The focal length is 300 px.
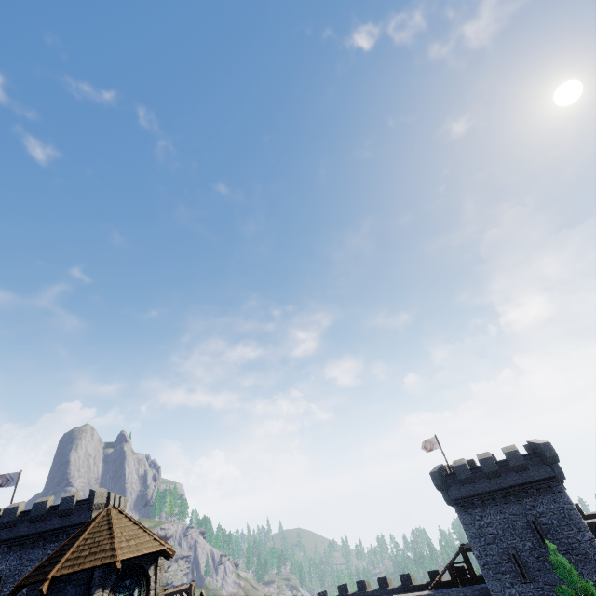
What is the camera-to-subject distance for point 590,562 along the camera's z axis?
979 inches

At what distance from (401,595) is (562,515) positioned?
19.2 meters

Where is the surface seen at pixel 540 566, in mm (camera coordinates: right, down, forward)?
(21331, 23624, 26203)

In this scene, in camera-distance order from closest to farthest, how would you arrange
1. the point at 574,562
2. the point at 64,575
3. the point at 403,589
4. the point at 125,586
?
the point at 64,575 → the point at 125,586 → the point at 574,562 → the point at 403,589

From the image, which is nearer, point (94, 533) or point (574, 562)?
point (94, 533)

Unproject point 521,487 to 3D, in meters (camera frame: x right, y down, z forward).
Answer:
(21.45, 18.15, 28.55)

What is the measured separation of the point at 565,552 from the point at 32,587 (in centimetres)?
3812

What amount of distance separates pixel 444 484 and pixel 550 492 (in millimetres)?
8990

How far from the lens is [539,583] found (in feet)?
84.8

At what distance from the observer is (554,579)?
2550cm

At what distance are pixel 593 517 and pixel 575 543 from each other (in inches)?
279

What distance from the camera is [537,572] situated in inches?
1030

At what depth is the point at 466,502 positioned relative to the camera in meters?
30.6

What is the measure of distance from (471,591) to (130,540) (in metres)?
34.9

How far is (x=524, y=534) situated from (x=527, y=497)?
121 inches

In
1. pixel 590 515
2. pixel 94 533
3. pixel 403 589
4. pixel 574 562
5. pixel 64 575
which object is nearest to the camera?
pixel 64 575

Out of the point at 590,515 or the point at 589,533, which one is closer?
the point at 589,533

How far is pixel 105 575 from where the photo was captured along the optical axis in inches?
500

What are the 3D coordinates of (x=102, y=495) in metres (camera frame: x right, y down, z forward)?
(-22.05, 22.37, 33.69)

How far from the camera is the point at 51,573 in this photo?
12078 millimetres

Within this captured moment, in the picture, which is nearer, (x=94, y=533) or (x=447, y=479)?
(x=94, y=533)

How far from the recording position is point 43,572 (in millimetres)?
12672

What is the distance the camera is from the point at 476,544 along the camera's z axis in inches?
1139
